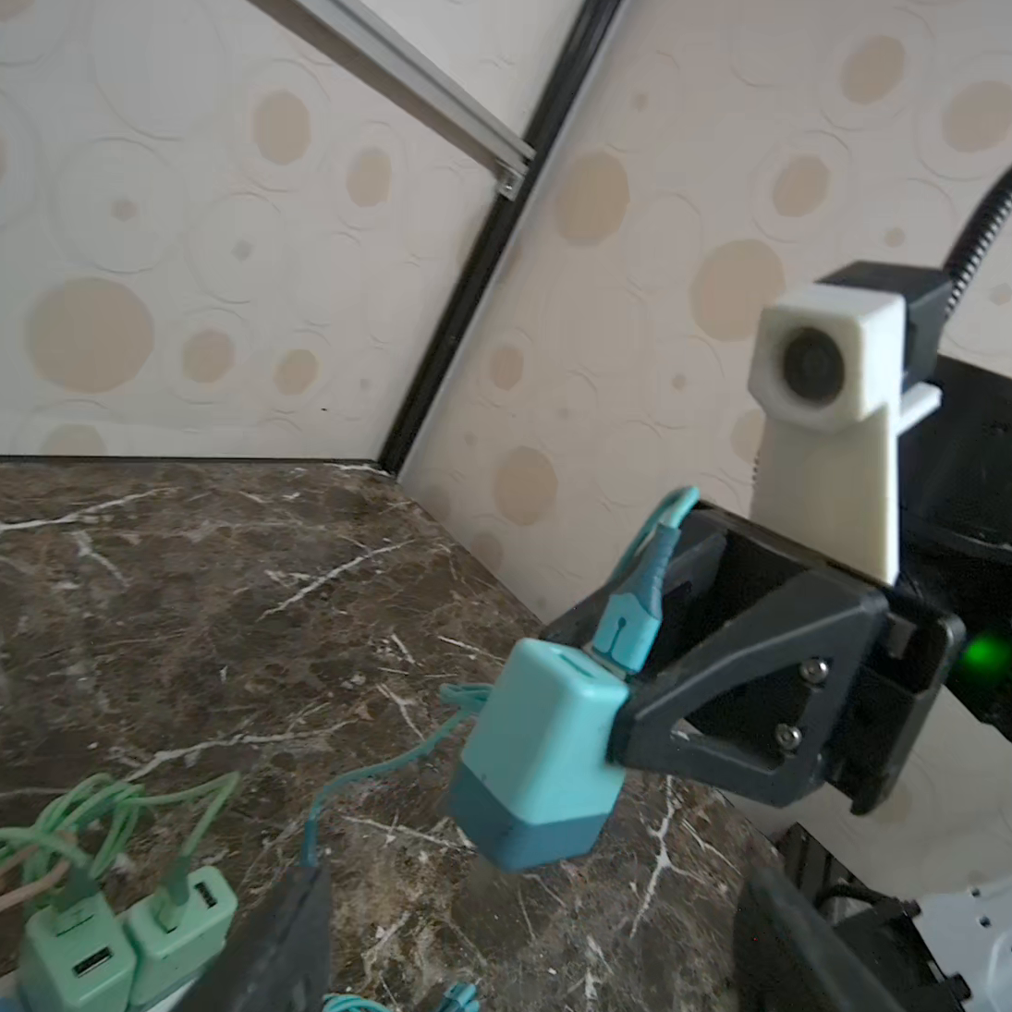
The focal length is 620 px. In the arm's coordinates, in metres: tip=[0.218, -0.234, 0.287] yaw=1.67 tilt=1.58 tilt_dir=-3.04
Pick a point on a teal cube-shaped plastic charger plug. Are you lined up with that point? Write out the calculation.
Teal cube-shaped plastic charger plug: pixel (540, 763)
Spot straight below the gripper: below the picture
Gap right in the picture: about 0.010 m
Gap up in the picture: about 0.043 m
Picture right, in the arm's axes = (cos(yaw), sin(yaw)) = (cos(1.67), sin(1.67)) = (-0.099, 0.995)
Picture up, in the arm's axes = (-sin(yaw), cos(yaw)) = (-0.995, -0.099)
Move = gap right * picture right + gap up * picture up = 0.010 * (-0.099, 0.995) + 0.043 * (-0.995, -0.099) = (-0.044, 0.006) m
Goal = tip + move = (0.218, -0.234) + (-0.044, 0.006) = (0.174, -0.228) m
Distance to move = sqrt((-0.044)^2 + 0.006^2) = 0.044 m
Lined up (within 0.02 m)? 0.044 >= 0.02, so no
